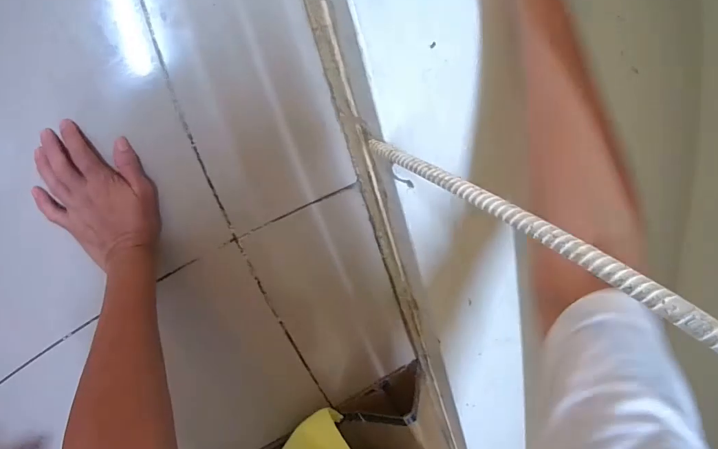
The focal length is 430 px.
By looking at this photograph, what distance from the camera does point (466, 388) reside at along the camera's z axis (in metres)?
0.526

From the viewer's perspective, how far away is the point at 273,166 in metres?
0.424

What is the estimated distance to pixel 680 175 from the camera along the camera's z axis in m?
0.607

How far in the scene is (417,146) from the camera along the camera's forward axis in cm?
36.0

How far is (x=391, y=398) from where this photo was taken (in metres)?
0.611

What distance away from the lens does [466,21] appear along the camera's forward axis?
33.4cm
